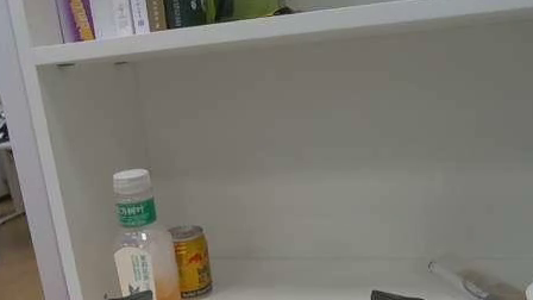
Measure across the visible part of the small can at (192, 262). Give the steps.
True size ≈ 9.5 cm
Opposite edges: (186, 226), (198, 295)
Size in the image = √((198 - 186)² + (295 - 226)²) = 70 px
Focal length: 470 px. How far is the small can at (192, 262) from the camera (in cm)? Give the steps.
Depth = focal length × true size / size in the image = 470 × 9.5 / 70 = 63.8 cm
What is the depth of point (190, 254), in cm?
62.1
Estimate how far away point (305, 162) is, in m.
0.699
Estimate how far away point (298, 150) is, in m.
0.697
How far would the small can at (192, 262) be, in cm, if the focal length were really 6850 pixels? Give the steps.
Depth = focal length × true size / size in the image = 6850 × 9.5 / 70 = 929.6 cm
